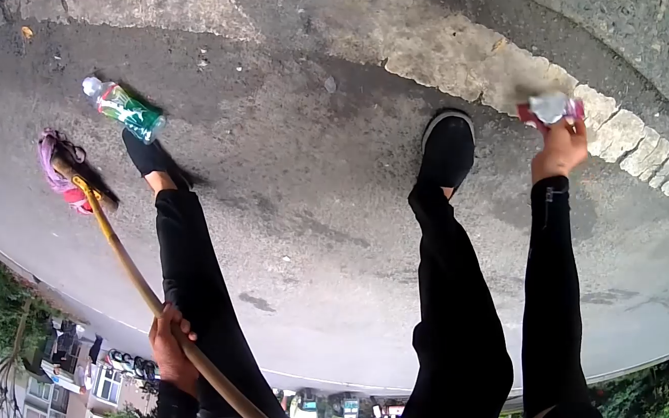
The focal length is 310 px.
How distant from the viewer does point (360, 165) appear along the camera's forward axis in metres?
0.655

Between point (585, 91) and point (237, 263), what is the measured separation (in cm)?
118.0

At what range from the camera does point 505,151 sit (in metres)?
0.557

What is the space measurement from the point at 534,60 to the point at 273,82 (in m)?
0.455

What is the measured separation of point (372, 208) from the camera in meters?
0.763

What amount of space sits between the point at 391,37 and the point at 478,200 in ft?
1.431

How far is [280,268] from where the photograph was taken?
110.1 cm

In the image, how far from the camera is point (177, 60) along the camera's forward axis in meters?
0.503

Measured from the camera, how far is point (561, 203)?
1.113 feet

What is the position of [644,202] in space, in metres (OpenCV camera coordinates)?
(0.904, -0.044, 0.571)

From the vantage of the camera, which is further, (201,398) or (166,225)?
(166,225)

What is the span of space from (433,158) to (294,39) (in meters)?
0.314

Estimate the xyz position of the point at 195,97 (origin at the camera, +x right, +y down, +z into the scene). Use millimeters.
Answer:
(-287, -234, 570)

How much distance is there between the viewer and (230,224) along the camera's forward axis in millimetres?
912

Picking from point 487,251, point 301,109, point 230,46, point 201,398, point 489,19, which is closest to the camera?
point 489,19

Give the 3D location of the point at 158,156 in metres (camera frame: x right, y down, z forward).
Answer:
(-0.426, -0.133, 0.663)

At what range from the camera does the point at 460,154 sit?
20.66 inches

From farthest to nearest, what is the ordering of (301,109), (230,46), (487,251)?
1. (487,251)
2. (301,109)
3. (230,46)

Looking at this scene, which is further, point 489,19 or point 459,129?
point 459,129

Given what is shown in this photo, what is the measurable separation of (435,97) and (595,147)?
1.263ft

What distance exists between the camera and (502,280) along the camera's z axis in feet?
3.171

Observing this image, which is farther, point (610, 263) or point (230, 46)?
point (610, 263)

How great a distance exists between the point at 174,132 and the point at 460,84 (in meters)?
0.614
